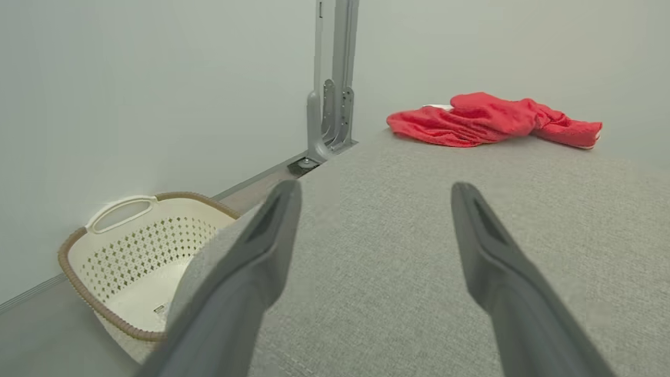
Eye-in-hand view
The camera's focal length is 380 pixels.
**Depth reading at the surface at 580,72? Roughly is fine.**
Around 28 inches.

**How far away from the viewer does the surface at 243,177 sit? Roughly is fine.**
Around 35 inches.

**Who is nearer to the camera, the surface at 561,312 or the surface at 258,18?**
The surface at 561,312.

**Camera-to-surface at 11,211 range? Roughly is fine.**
Around 22 inches.

